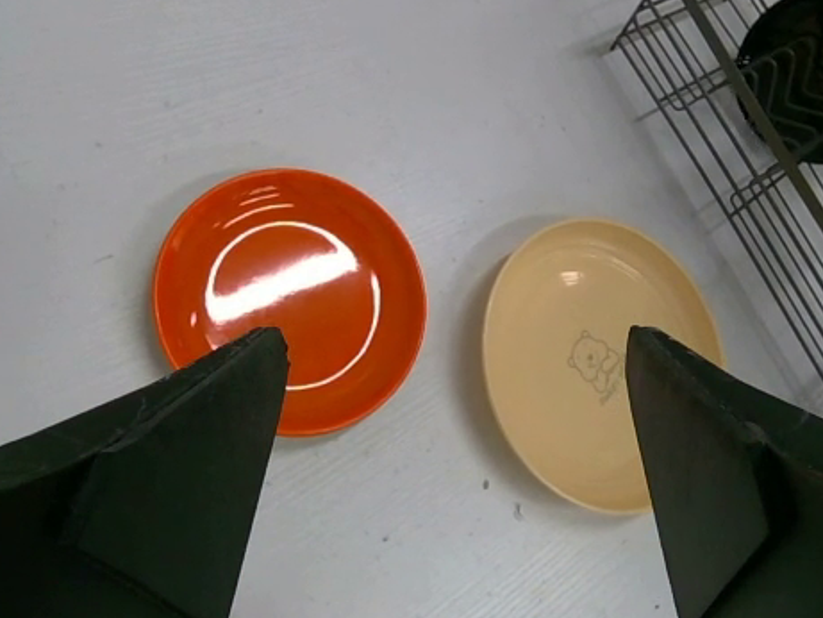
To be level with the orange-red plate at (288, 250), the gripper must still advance 0.18 meters.
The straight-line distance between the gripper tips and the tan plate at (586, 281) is 0.36 meters.
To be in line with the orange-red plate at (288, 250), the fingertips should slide 0.10 meters left.
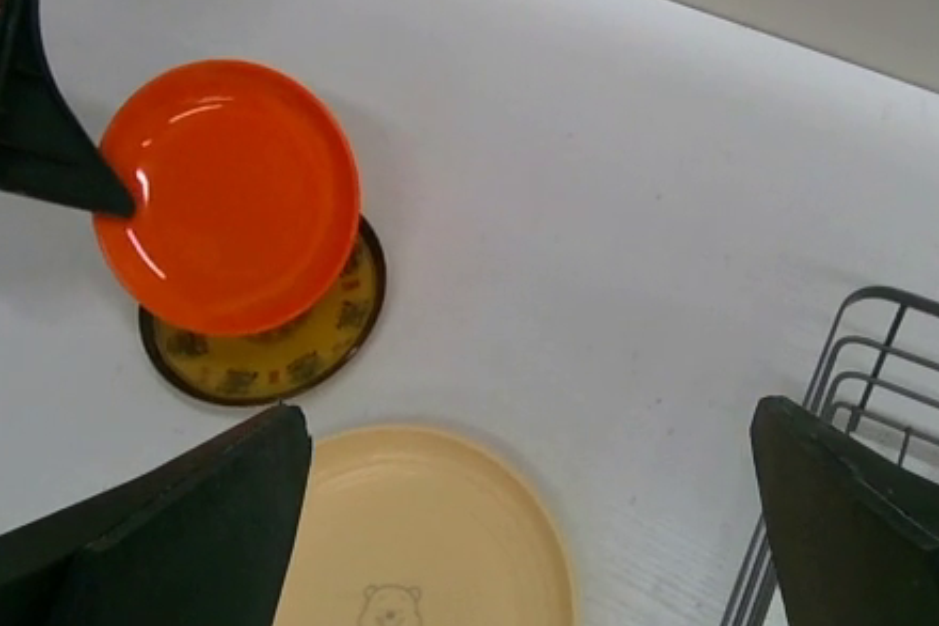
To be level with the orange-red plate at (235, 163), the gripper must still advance 0.29 meters.
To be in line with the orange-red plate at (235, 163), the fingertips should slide 0.18 meters left.
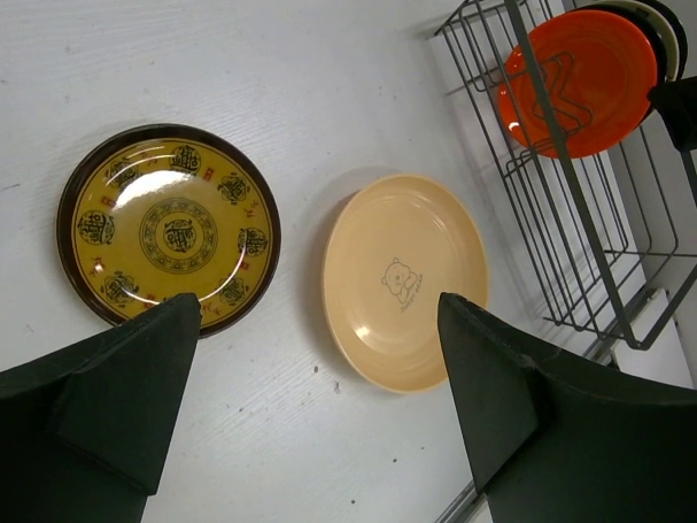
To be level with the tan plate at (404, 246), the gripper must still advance 0.20 meters.
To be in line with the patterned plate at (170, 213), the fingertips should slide 0.11 meters left.
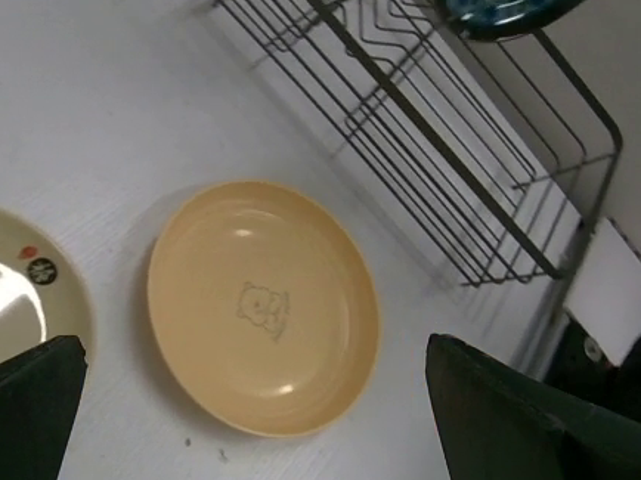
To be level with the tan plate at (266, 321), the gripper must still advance 0.18 meters.
